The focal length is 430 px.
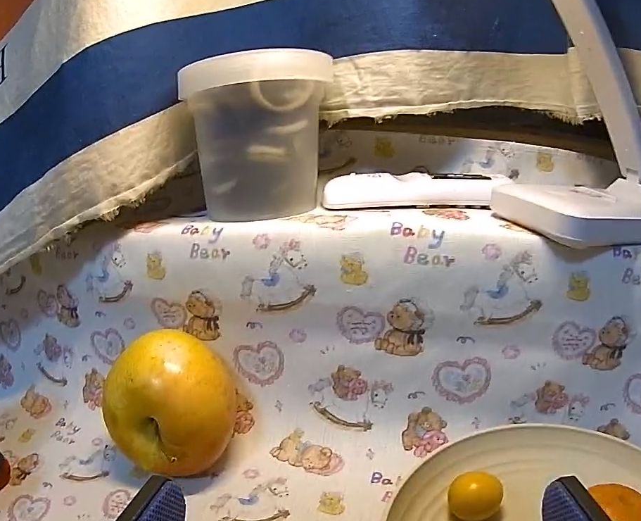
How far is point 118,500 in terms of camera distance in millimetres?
218

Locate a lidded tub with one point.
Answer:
(256,132)

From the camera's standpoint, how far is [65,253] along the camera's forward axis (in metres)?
0.296

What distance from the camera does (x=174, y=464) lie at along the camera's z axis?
22.0 centimetres

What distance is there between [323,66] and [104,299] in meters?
0.221

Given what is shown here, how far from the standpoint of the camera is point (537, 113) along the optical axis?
317 mm

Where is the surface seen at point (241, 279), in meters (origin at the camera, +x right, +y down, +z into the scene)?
(-0.048, 0.010, 0.263)

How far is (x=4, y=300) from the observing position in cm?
32.9

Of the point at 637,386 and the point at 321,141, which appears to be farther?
the point at 321,141

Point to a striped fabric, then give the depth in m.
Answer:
(84,111), 0.237 m

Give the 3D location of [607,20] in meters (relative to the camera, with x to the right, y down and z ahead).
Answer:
(0.165, -0.161, 0.193)

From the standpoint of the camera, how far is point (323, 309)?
0.257 metres

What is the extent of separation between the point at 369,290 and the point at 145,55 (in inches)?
8.45

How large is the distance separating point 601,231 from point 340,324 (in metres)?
0.163

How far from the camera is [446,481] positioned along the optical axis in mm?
210

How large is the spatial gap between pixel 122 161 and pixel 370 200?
16.6 centimetres

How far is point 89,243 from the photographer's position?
291mm

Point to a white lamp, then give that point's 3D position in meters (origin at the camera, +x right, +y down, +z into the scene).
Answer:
(583, 210), at (0.140, -0.034, 0.203)

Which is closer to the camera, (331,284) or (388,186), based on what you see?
(331,284)

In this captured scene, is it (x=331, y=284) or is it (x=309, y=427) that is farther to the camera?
(x=309, y=427)
